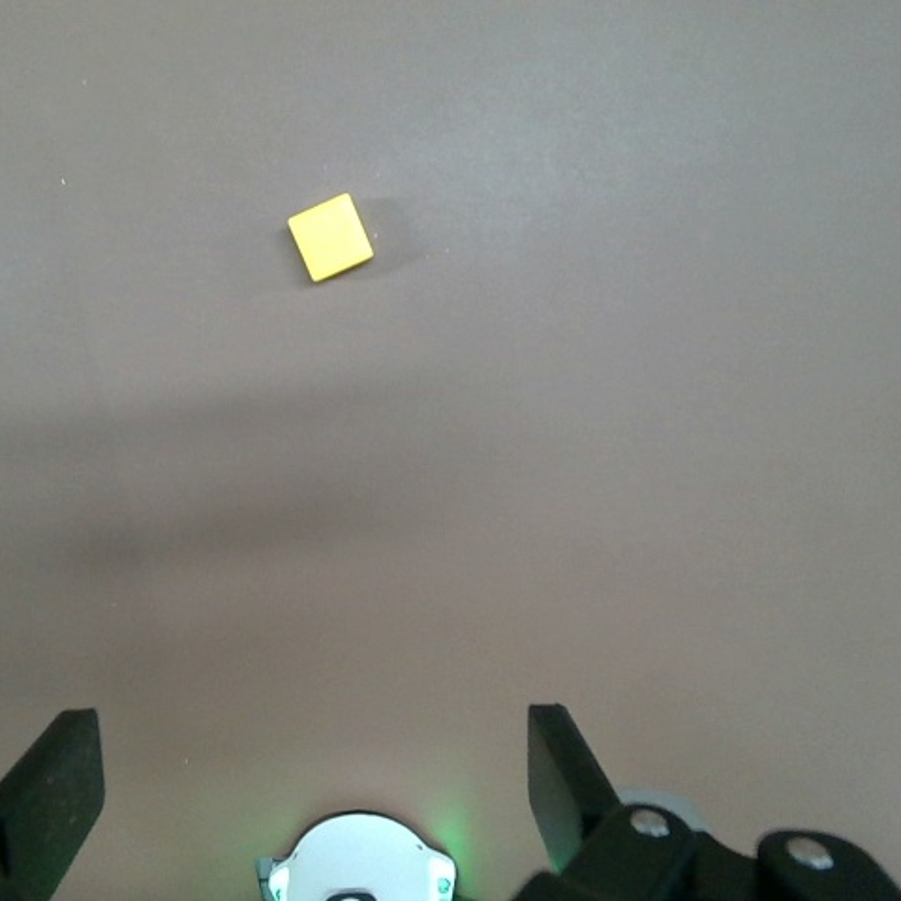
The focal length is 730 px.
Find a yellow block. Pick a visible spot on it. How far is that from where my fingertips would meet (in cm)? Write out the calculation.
Where the fingertips would meet: at (315, 717), depth: about 16.4 cm
Yellow block: at (331, 239), depth: about 54.9 cm
Ahead = object depth - fingertip depth = 54.9 - 16.4 = 38.5 cm
Right of the fingertips: about -1.3 cm
Down from the fingertips: about -22.2 cm
Distance = sqrt(ahead^2 + right^2 + down^2) = sqrt(38.5^2 + (-1.3)^2 + (-22.2)^2) = 44.5 cm
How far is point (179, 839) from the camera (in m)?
0.738
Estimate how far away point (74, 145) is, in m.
0.574
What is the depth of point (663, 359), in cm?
60.0
